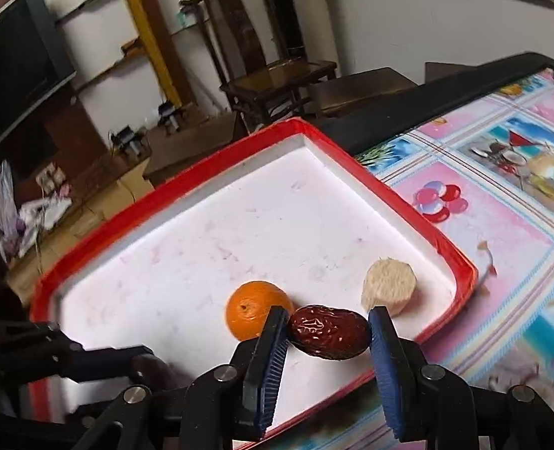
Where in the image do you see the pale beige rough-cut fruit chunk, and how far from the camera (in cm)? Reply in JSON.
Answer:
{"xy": [388, 286], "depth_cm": 14.2}

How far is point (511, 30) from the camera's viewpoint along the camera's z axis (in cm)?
75.9

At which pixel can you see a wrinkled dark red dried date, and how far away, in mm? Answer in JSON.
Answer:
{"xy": [328, 332], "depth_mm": 114}

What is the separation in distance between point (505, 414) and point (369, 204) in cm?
16.9

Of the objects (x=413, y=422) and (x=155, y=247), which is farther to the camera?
(x=155, y=247)

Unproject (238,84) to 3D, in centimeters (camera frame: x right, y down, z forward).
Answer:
(-21.1, -69.1, 140.9)

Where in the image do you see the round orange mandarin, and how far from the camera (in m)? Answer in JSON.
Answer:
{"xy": [254, 308], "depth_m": 0.150}

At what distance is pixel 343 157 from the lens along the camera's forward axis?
0.708ft

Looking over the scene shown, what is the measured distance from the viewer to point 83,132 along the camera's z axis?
161.8 centimetres

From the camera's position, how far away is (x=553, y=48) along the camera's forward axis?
637 millimetres

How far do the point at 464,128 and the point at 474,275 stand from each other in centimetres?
20.0

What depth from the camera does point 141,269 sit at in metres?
0.237

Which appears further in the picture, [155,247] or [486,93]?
[486,93]

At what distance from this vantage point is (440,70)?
1.023 metres

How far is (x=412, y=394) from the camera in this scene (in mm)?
66

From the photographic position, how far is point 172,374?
0.153 meters

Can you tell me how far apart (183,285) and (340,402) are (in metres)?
0.133

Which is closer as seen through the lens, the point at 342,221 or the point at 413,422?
the point at 413,422

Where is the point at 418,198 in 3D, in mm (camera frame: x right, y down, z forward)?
(106, -21, 216)

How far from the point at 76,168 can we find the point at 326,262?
2.085 metres
